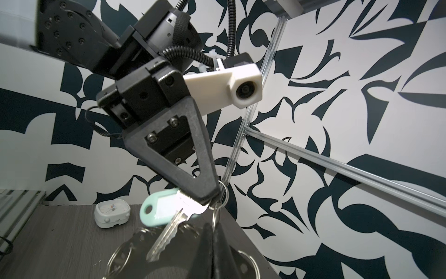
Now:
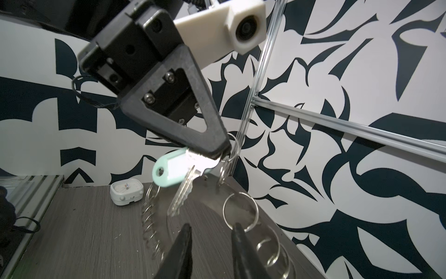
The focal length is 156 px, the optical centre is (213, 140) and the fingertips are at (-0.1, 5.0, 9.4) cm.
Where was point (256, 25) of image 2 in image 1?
[254, 88]
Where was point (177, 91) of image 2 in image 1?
[178, 133]
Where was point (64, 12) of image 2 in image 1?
[95, 58]
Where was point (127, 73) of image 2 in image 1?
[137, 113]
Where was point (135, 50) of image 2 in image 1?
[147, 96]
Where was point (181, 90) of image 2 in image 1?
[181, 134]
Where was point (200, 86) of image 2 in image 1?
[199, 134]
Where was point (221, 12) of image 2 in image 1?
[225, 75]
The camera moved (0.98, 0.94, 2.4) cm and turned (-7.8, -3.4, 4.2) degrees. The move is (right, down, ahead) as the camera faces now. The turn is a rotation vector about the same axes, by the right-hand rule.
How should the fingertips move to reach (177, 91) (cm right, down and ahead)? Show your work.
Same point in image 1: (178, 133)
Lens distortion: small, but non-square pixels can throw off triangulation
Depth ≈ 12.2 cm
Right of the camera ≈ -2.8 cm
Down from the camera ≈ -3.6 cm
From the fingertips = (right, down, depth) - fingertips = (-2.8, -3.6, 12.2) - (-0.1, 5.0, 9.4) = (-2.7, -8.6, 2.8) cm
Between the fingers? no
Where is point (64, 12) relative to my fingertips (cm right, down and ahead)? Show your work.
Same point in image 1: (95, 58)
Lens distortion: small
Corrected for the turn = (95, 58) rotated by (7.8, 3.4, -4.2) degrees = (94, 42)
Disparity in x = 94 - 64 = 30 px
Pixels from centre = 94 - 213 = -119 px
Depth = (focal length × move right - pixels from centre × move ahead) / disparity = (156 × 0.98 - (-119) × 2.4) / 30 = (152.88 - (-285.6)) / 30 = 438.48 / 30 = 14.6 cm
Right of the camera ≈ -13.9 cm
Down from the camera ≈ -11.3 cm
From the fingertips = (right, down, depth) - fingertips = (-13.9, -11.3, 14.6) - (-0.1, 5.0, 9.4) = (-13.8, -16.3, 5.2) cm
Between the fingers? no
